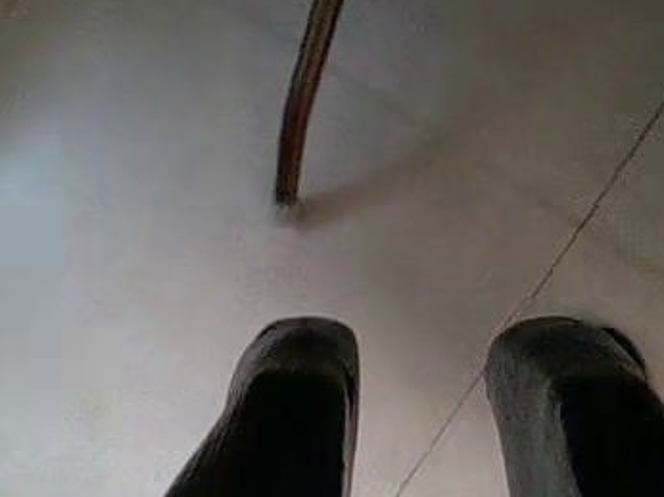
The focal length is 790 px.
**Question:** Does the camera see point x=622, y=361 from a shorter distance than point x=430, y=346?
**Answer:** yes

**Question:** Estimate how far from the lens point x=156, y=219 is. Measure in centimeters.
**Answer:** around 71.7cm

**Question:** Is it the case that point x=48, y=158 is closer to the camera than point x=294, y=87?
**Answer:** no

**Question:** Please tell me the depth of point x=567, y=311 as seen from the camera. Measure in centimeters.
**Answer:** around 62.2cm

